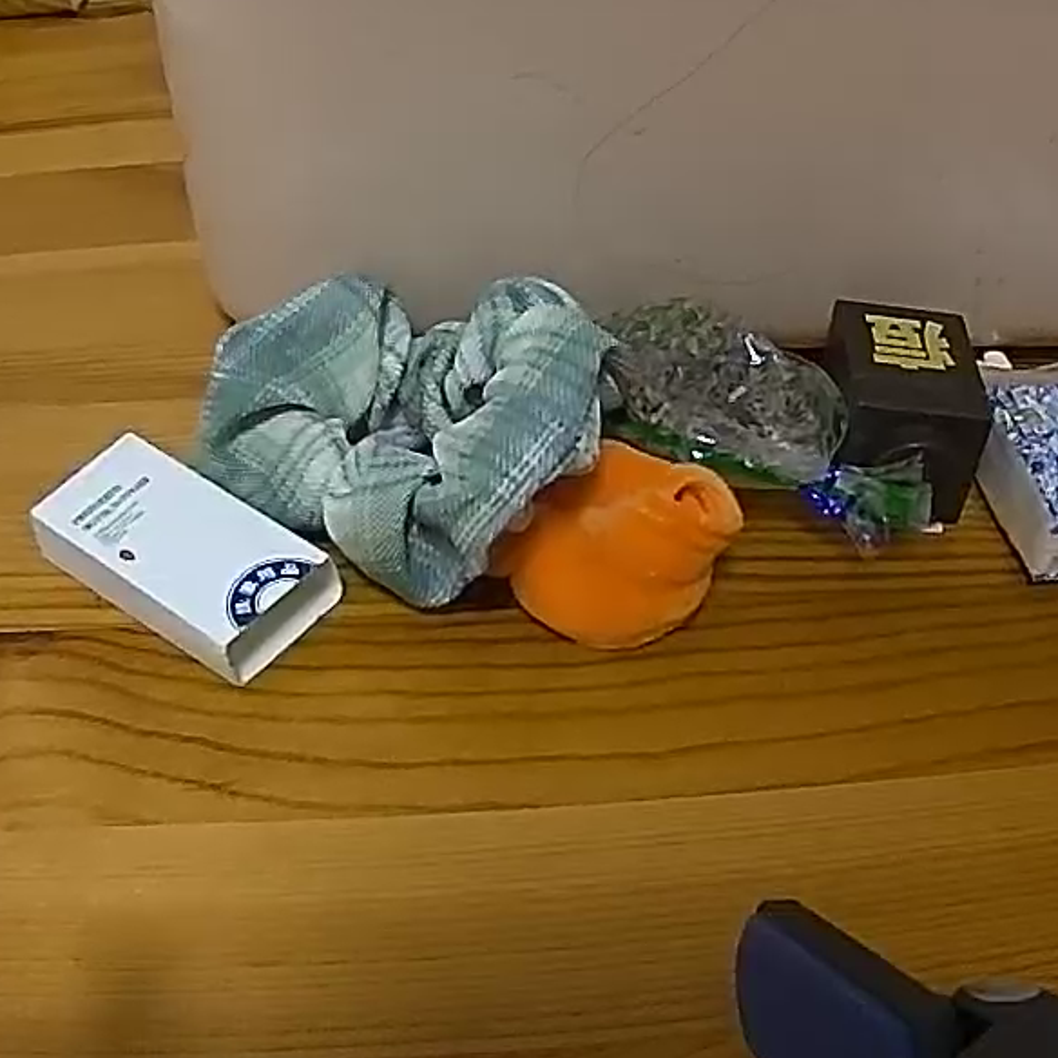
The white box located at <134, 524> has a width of 0.033 m.
